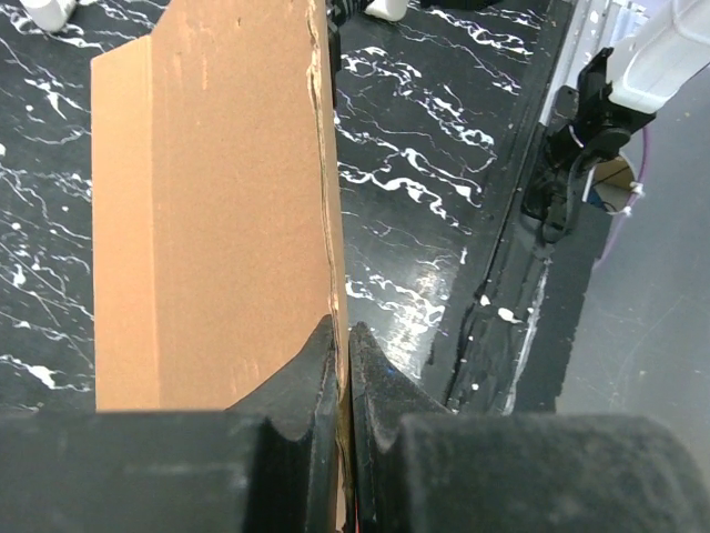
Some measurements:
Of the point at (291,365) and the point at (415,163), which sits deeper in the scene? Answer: The point at (415,163).
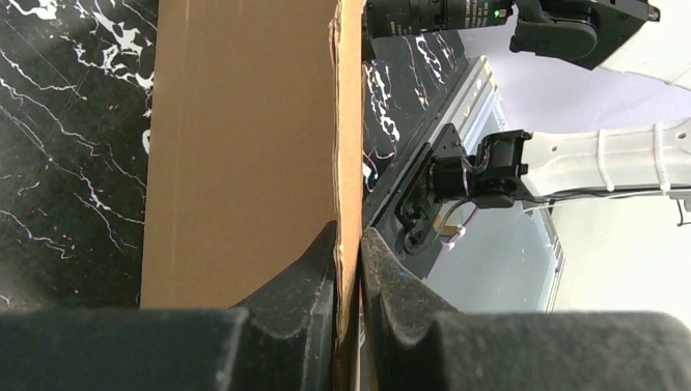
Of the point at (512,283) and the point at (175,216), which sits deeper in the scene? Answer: The point at (512,283).
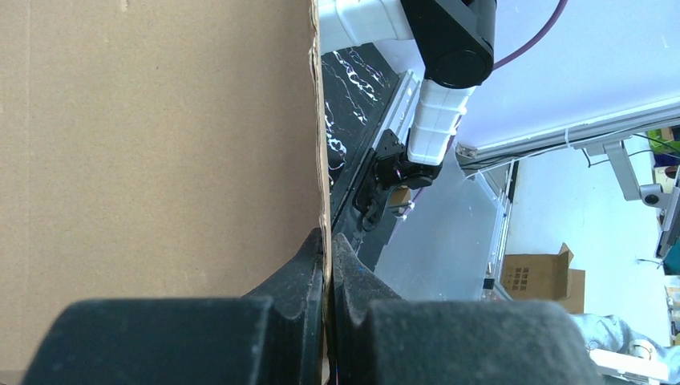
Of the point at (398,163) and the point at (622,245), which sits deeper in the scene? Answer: The point at (622,245).
